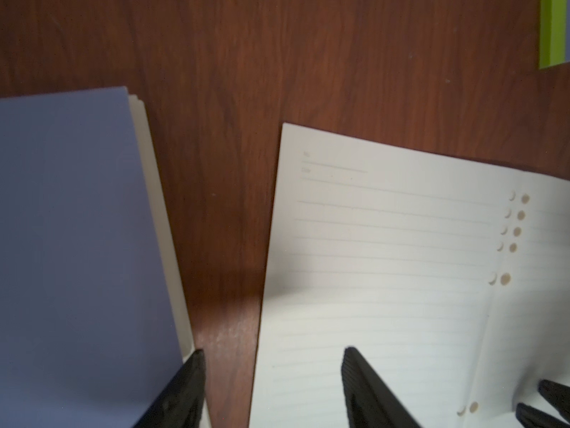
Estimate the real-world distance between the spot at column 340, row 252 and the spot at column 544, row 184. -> around 14.5 cm
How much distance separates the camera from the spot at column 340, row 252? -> around 12.3 cm
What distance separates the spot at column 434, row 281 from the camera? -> around 14.4 cm
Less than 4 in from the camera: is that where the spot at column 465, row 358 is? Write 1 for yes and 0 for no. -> 0
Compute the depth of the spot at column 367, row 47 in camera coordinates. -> around 11.3 cm
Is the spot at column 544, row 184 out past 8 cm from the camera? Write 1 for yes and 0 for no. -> 1
